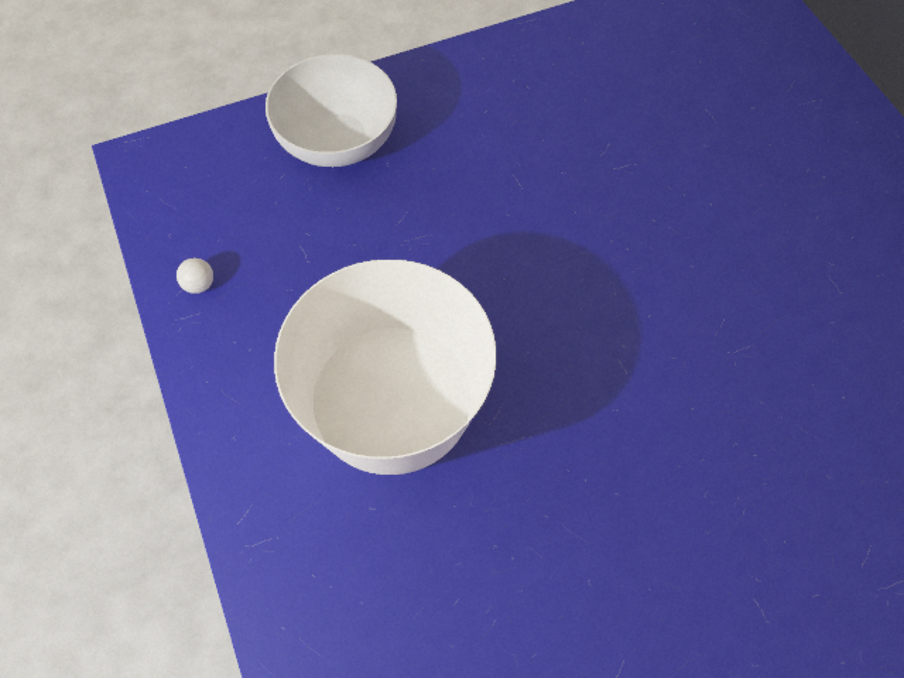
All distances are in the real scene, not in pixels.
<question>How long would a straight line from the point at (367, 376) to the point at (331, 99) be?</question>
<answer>39.2 centimeters</answer>
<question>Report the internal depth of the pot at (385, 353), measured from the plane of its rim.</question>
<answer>10.7 centimeters</answer>
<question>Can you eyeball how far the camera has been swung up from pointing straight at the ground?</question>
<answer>27°</answer>
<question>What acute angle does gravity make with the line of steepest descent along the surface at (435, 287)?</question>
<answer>10°</answer>
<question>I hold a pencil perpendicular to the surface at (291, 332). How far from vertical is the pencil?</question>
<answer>79°</answer>
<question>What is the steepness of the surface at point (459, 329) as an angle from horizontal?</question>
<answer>79°</answer>
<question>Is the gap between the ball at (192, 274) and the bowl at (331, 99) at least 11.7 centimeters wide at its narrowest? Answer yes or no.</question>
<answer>yes</answer>
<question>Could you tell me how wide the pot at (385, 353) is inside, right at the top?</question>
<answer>20.9 centimeters</answer>
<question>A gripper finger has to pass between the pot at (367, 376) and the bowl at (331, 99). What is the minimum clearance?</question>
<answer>19.0 centimeters</answer>
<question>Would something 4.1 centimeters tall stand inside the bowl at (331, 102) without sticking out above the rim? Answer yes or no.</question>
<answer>yes</answer>
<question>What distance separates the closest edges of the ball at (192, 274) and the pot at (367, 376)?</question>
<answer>15.5 centimeters</answer>
